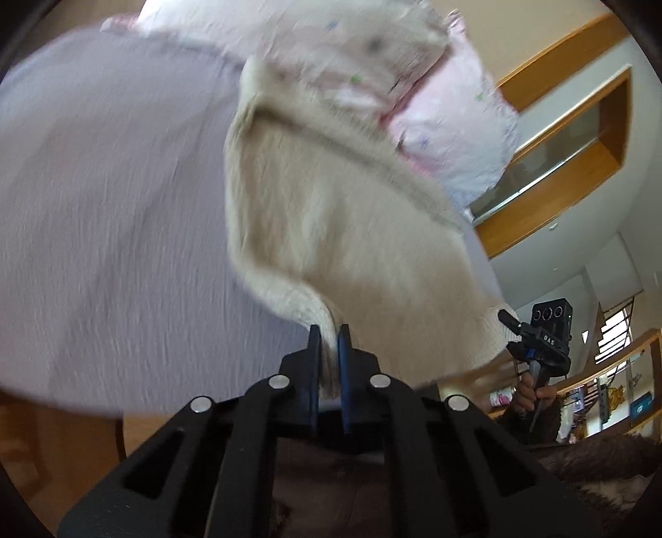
How far away from the viewer does the spot at (x=507, y=265) sit, in inches? 73.2
From where this photo was taken, how far away is the spot at (x=207, y=383), in inches? 4.2
Estimate how far the spot at (x=207, y=383) lies from the spot at (x=214, y=323) in the physical scene. In inches, please. 1.3
How far apart are the spot at (x=244, y=211) and the spot at (x=507, y=265) in real space, point to point, in inches? 92.7
Need the closer of the spot at (x=295, y=431) and the spot at (x=244, y=211) to the camera. spot at (x=295, y=431)
How far off is the spot at (x=270, y=372) from whoever took this picture, in inches? 5.2
distance camera the spot at (x=214, y=323)
In inches, please. 4.9
Distance of the spot at (x=161, y=418) from the lens, in inches? 3.2
